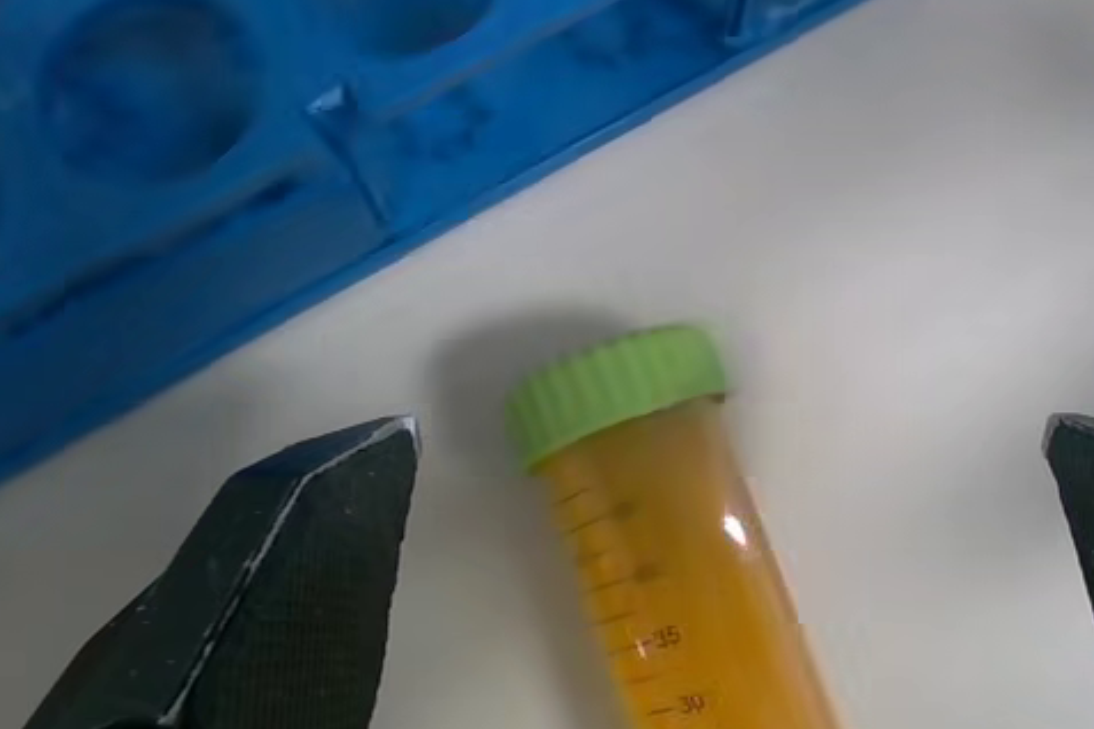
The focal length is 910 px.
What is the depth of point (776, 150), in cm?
17.3
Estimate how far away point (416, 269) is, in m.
0.162
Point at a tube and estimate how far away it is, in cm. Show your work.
Position in the image: (709, 668)
Edge pixels: (610, 677), (797, 614)
Apparent size = sqrt((797 - 610)^2 + (677 - 614)^2) = 197 px
Physical size ≈ 2.9 cm
Depth = focal length * physical size / apparent size = 910 * 2.9 / 197 = 13.4 cm
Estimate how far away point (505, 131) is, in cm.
16.5
